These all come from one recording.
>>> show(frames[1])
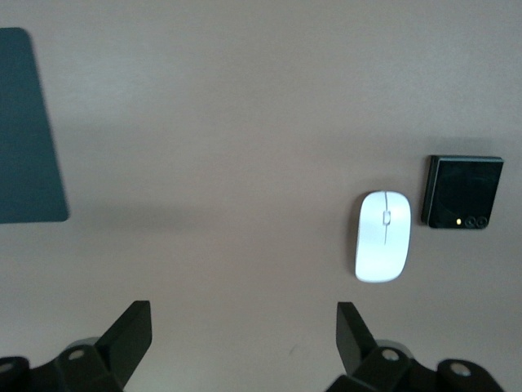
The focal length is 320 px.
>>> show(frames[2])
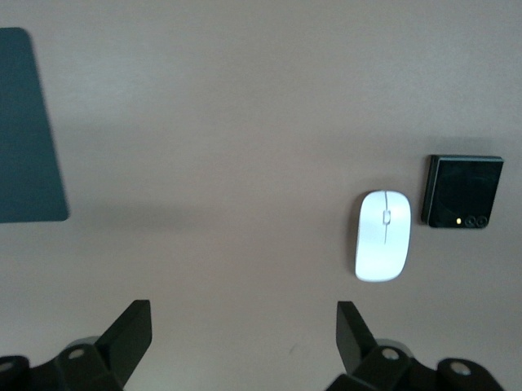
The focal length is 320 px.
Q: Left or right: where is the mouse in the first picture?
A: Right
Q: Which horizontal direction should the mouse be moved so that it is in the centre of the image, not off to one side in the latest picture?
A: Left
